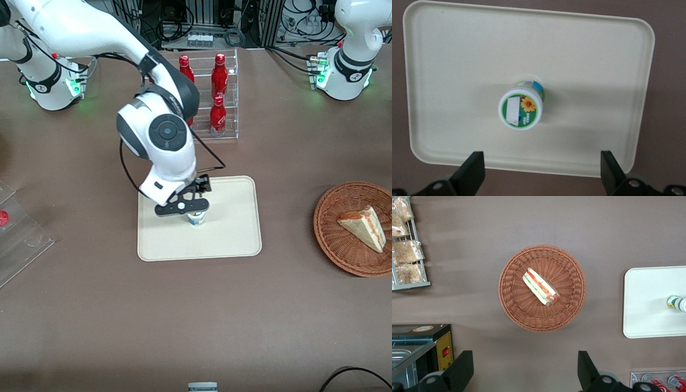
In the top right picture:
| closer to viewer the tray @ (450, 43) vs the green gum @ (521, 109) | The green gum |
| width of the tray @ (450, 43) in scene | 27.3 centimetres |
| length estimate for the tray @ (450, 43) | 38.8 centimetres |
